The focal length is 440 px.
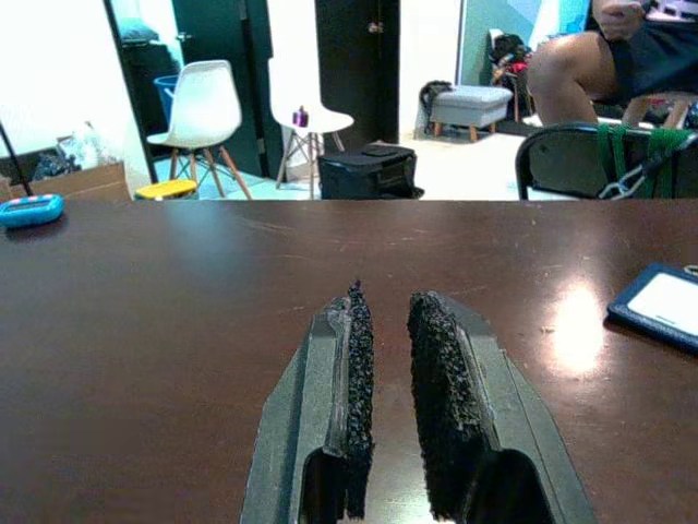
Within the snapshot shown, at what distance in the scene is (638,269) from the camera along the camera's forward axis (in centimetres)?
37.5

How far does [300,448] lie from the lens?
67 mm

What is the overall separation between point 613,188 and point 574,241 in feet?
1.299

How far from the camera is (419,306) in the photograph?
0.345 feet

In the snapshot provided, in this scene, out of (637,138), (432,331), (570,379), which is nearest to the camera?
(432,331)

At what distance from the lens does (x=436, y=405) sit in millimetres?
81

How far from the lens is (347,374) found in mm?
79

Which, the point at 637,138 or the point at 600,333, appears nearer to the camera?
the point at 600,333

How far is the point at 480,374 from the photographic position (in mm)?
77

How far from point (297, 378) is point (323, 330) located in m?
0.012

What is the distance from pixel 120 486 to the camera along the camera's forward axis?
216 millimetres

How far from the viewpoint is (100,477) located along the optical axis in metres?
0.221

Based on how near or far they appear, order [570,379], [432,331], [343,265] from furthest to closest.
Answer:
[343,265] → [570,379] → [432,331]

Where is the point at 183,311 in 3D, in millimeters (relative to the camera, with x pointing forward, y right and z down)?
(354, -133, 44)

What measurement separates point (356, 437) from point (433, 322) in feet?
0.098

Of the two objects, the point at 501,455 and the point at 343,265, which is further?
the point at 343,265

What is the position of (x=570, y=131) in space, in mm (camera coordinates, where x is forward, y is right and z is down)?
(754, 379, -215)

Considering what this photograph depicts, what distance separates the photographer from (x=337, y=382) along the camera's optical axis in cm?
7.7

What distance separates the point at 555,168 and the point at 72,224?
79.4 centimetres

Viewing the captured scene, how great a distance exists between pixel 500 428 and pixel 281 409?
35mm

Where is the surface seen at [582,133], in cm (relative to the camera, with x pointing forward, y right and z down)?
(73.6, 39.0, -20.7)

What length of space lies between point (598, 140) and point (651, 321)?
1.728ft

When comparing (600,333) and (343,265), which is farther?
(343,265)
